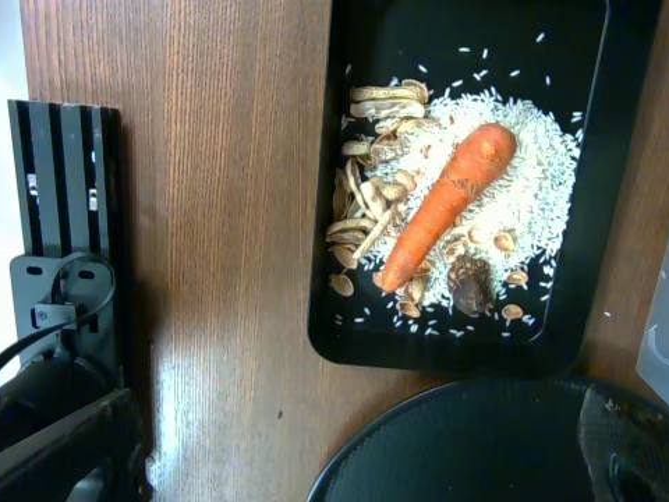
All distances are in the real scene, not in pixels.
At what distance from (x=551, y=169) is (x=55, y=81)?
0.345 metres

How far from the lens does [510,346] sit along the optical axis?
339 mm

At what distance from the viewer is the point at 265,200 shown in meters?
0.328

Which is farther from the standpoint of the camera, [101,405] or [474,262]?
[474,262]

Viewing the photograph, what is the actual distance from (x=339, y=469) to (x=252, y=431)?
0.077 m

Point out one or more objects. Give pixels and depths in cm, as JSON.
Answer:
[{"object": "carrot", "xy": [448, 202], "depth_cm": 28.9}, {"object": "shallow black tray", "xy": [325, 265], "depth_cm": 33.3}]

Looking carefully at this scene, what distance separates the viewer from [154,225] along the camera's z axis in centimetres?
33.6

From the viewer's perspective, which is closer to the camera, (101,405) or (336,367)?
(101,405)

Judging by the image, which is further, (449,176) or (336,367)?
(336,367)

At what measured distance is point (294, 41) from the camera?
11.88 inches

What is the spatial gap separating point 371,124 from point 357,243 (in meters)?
0.083

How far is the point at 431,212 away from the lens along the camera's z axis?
0.961ft

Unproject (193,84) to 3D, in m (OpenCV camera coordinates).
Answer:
(-0.095, -0.112, 0.312)

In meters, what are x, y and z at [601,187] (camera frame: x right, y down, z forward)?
(0.185, -0.044, 0.300)

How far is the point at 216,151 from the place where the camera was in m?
0.321

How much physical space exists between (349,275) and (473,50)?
0.580ft

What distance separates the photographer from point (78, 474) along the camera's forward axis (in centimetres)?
7.8

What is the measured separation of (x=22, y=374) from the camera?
11.42 inches
